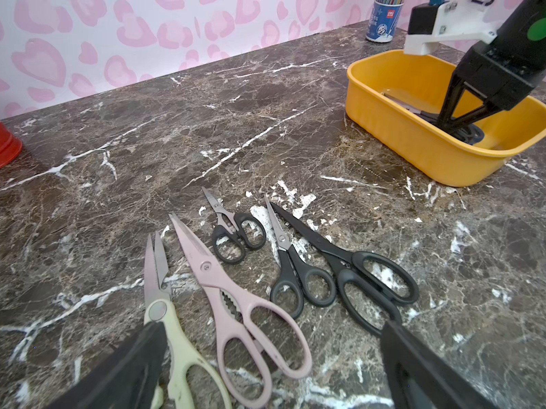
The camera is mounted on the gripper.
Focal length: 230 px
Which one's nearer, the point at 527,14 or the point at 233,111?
It's the point at 527,14.
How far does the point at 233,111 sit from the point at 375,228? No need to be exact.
I get 302 millimeters.
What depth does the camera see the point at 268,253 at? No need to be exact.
Roughly 249 millimeters from the viewpoint.
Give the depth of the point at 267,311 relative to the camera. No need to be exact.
Somewhere near 215 millimeters.
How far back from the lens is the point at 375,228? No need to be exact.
It's 263 millimeters away.
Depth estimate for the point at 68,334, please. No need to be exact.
205 millimeters.
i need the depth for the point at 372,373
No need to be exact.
Around 185 millimeters.
